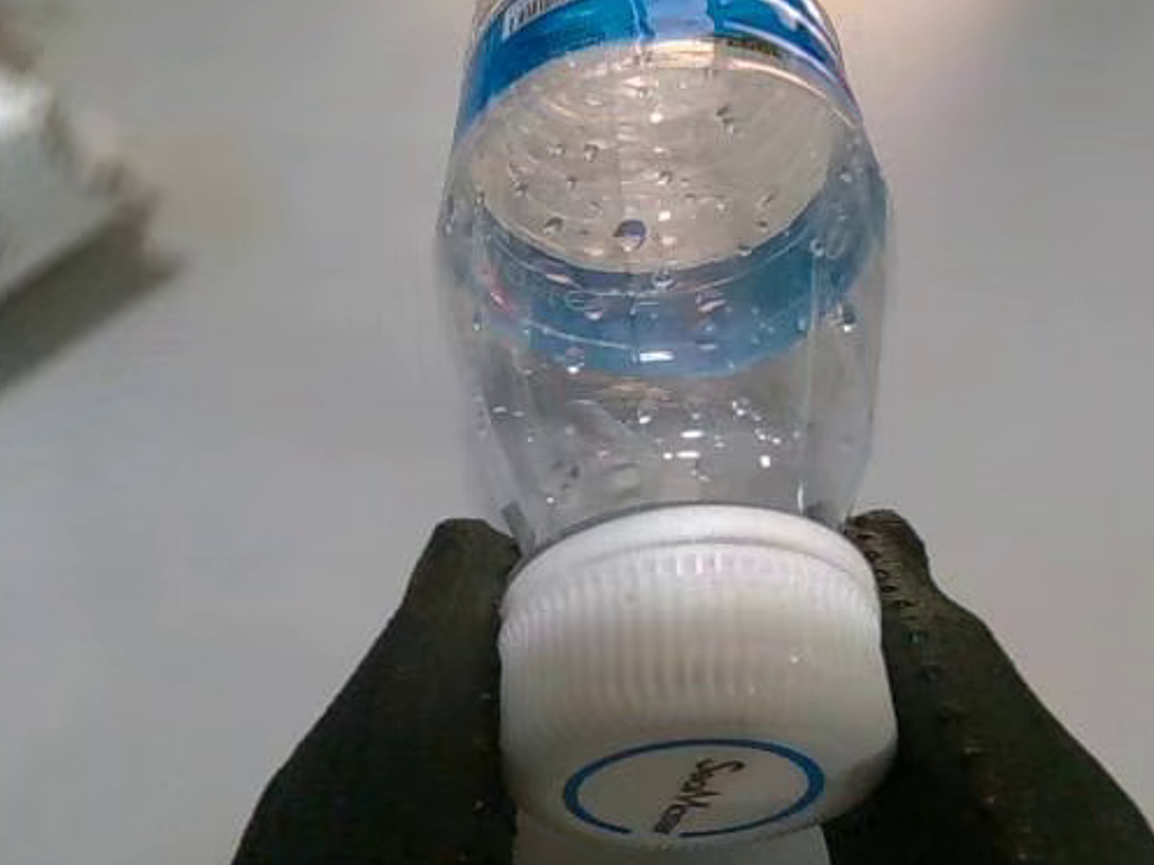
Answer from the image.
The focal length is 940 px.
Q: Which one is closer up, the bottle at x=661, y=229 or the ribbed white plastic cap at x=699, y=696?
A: The ribbed white plastic cap is closer.
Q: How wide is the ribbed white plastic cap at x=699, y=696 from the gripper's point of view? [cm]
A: The ribbed white plastic cap at x=699, y=696: about 2.8 cm.
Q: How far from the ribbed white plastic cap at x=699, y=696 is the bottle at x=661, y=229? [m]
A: I get 0.049 m.
